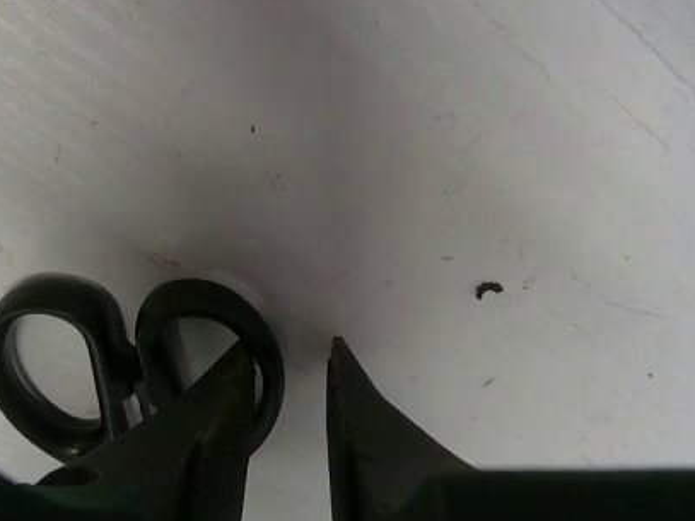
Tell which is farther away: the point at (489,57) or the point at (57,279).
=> point at (57,279)
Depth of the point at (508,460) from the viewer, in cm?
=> 17.3
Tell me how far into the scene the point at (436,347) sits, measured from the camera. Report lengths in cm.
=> 14.9
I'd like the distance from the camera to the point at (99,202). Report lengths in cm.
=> 12.4
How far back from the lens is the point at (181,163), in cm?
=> 12.0
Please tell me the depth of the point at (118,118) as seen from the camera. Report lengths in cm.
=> 11.5
